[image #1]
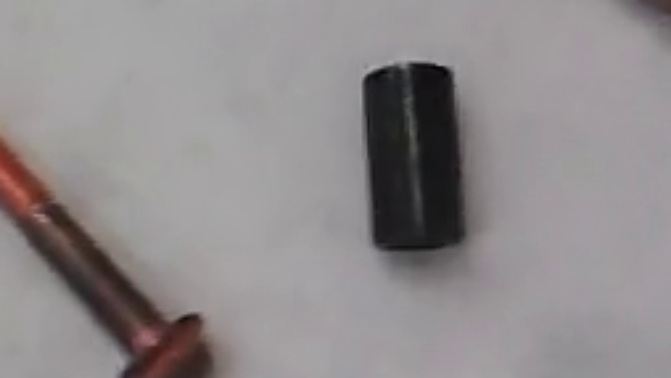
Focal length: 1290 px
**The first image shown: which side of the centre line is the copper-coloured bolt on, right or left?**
left

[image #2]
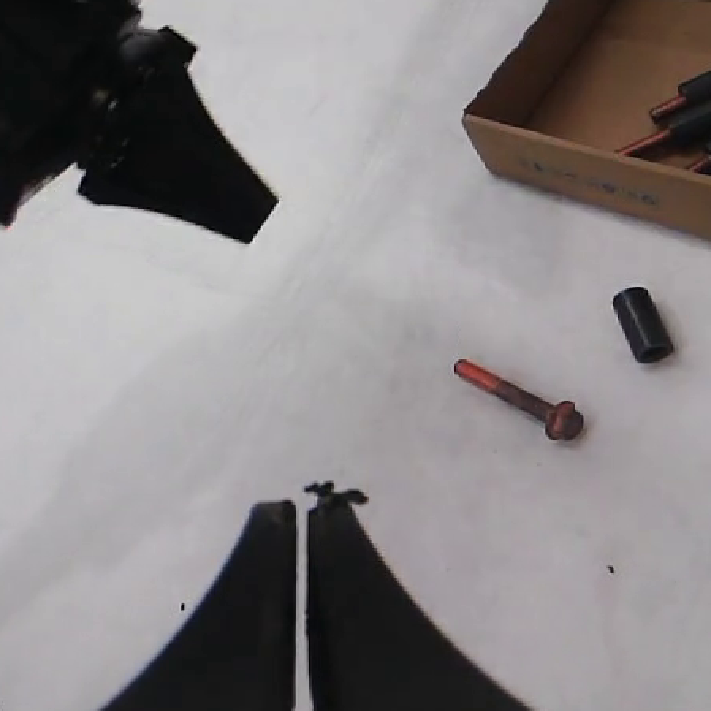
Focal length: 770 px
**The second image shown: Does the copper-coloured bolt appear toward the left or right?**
right

